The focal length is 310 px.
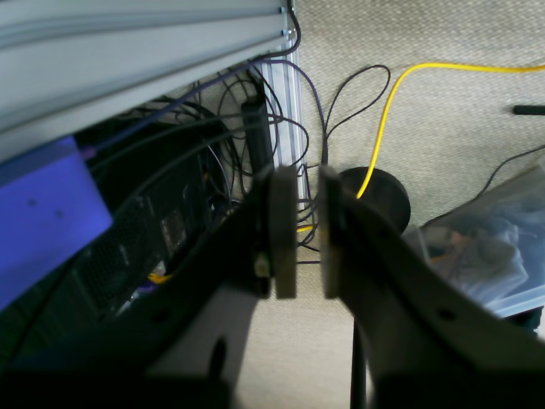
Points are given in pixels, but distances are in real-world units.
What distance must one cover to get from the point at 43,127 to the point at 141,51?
88mm

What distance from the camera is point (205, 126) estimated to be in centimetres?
70.3

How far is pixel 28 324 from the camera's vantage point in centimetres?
36.7

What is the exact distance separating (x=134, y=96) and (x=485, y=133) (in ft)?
2.118

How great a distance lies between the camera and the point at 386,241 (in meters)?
0.077

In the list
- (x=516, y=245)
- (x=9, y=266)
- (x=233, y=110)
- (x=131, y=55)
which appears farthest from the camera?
(x=233, y=110)

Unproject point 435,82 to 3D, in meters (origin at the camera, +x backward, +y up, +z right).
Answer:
(-0.564, 0.233, 0.311)

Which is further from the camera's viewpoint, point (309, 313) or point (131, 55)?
point (309, 313)

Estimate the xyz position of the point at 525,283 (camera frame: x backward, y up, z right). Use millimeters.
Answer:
(-426, -119, 379)

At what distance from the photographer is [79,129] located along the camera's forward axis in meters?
0.170

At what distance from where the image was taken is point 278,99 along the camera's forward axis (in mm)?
634

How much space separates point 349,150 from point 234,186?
0.948ft

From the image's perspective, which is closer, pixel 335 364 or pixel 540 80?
pixel 540 80

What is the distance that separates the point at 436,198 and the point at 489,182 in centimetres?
11.3

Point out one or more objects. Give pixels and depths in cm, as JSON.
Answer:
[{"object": "dark computer case", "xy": [134, 239], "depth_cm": 50.0}, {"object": "purple panel", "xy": [3, 227], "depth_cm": 12.3}, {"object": "aluminium rail", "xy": [112, 62], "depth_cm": 19.0}, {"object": "carpet", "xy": [452, 51], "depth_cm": 53.0}, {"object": "round black disc", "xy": [380, 196], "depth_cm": 68.4}]

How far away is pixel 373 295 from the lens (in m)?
0.073

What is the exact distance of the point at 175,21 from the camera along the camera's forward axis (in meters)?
0.248

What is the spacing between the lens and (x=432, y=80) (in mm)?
563
